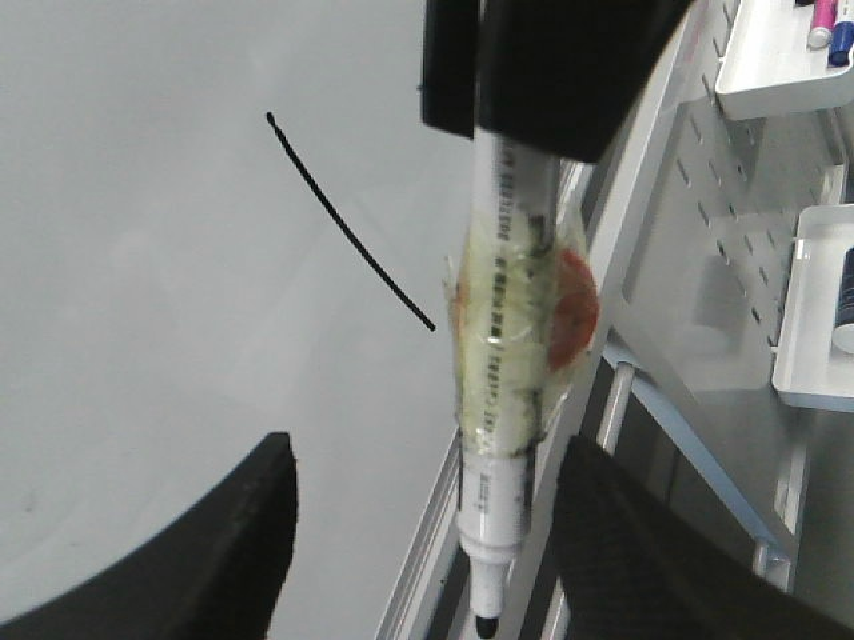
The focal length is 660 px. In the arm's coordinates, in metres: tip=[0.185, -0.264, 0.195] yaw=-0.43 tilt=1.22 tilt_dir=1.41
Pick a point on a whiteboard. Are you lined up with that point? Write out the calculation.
Whiteboard: pixel (191, 312)
Going straight down, the gripper lands at: (480, 521)
Offset right in the picture ≈ -0.061 m
Offset up in the picture ≈ 0.059 m
Picture right, in the arm's axes = (cos(yaw), sin(yaw)) = (cos(-0.43), sin(-0.43)) = (0.909, -0.417)
Picture up, in the arm's axes = (-sin(yaw), cos(yaw)) = (0.417, 0.909)
Move = offset right × picture right + offset up × picture up = -0.061 × (0.909, -0.417) + 0.059 × (0.417, 0.909) = (-0.031, 0.079) m
Target = tip + move = (0.185, -0.264) + (-0.031, 0.079) = (0.154, -0.185) m
Distance to move = √((-0.031)² + 0.079²) = 0.085 m
Lined up (within 0.02 m)? 0.085 ≥ 0.02, so no
